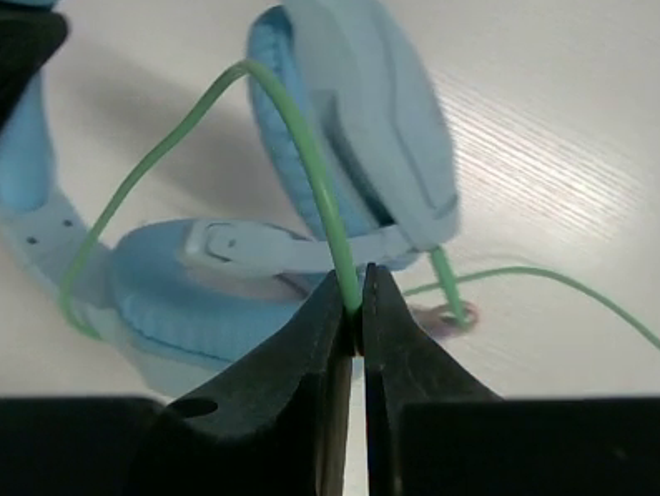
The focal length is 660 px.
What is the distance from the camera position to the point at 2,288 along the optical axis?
0.436 m

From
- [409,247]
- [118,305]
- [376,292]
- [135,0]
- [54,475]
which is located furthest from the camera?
[135,0]

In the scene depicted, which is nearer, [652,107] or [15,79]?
[15,79]

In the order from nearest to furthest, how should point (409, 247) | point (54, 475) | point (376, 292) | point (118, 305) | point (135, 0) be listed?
point (54, 475) < point (376, 292) < point (409, 247) < point (118, 305) < point (135, 0)

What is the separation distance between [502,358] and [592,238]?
0.104 meters

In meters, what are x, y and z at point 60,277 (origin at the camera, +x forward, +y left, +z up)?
(0.310, 0.122, -0.013)

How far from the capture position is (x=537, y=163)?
1.458 feet

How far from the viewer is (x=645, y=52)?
445 mm

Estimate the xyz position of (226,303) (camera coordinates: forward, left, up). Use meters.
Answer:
(0.274, 0.041, -0.022)

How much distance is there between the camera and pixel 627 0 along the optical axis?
0.444 m

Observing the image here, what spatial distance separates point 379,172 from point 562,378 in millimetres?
279

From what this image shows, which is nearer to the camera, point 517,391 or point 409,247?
point 409,247

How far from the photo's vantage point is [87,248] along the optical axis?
1.029 feet

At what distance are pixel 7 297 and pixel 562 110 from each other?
1.275 ft

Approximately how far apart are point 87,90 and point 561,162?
323mm

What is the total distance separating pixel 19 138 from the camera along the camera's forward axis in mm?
286

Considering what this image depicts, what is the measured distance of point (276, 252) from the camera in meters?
0.274

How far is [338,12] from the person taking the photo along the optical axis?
0.726ft

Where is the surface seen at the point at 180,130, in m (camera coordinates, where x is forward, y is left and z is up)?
(0.434, 0.097, 0.077)

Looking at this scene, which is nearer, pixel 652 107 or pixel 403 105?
pixel 403 105

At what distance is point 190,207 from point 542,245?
0.785 feet

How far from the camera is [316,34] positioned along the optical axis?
0.226 meters

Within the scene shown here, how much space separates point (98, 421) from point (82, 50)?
44.8 cm
